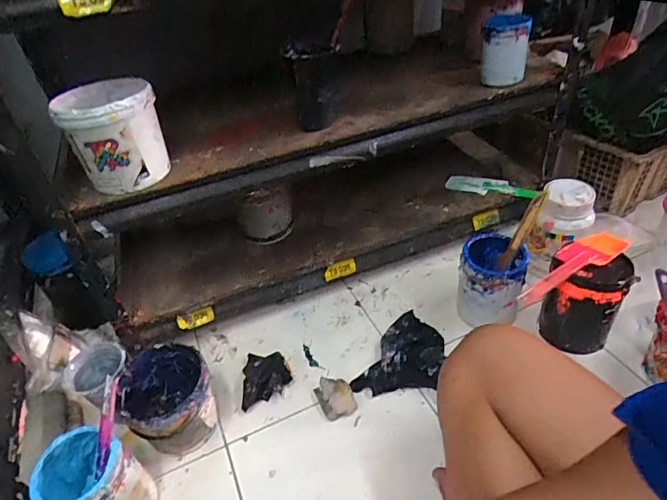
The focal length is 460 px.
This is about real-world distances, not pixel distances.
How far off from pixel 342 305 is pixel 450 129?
374 mm

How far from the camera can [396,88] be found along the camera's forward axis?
0.774 metres

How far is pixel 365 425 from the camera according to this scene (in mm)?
688

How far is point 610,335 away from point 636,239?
0.287 m

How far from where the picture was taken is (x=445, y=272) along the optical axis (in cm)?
93.3

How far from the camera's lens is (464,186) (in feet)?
3.204

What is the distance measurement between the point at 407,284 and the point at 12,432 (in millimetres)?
669

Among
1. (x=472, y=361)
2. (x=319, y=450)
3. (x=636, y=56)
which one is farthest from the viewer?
(x=636, y=56)

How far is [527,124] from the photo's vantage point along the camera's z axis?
0.881 metres

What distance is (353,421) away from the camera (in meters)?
0.691

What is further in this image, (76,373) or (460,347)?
(76,373)

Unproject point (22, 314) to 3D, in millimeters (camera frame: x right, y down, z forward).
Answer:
(-493, 103, 726)

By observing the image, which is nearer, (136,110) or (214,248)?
(136,110)

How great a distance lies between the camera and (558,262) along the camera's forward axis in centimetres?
67.9

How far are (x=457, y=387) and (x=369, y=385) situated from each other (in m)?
0.249

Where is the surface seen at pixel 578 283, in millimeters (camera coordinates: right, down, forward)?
(352, 48, 658)

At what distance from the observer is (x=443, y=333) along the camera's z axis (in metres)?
0.798

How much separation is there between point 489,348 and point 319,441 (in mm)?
313

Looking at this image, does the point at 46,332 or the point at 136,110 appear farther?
the point at 46,332

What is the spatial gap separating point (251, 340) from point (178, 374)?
0.152m

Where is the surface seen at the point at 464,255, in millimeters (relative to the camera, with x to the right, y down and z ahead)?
(213, 9, 744)

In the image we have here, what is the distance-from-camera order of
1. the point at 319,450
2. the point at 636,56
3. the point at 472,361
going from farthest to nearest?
the point at 636,56, the point at 319,450, the point at 472,361

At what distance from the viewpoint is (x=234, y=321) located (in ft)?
2.865
